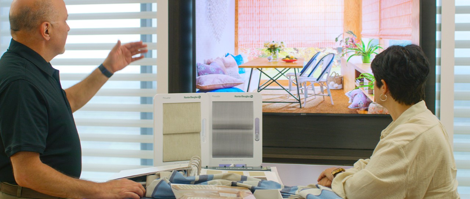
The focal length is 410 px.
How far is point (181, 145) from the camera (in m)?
2.40
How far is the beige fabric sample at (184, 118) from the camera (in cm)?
240.2
